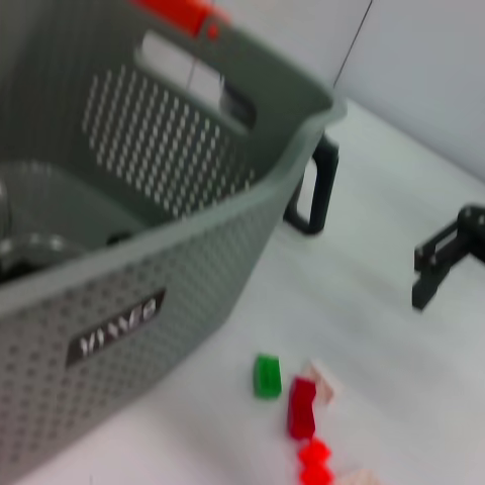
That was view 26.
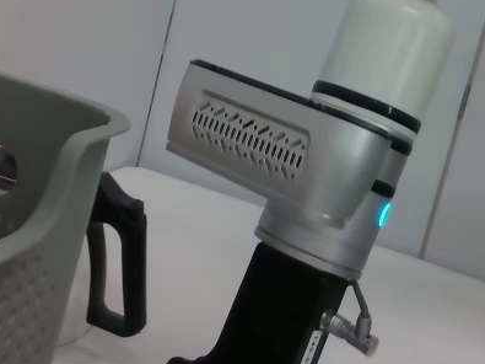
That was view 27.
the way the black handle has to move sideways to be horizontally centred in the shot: right.
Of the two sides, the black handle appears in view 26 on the right.
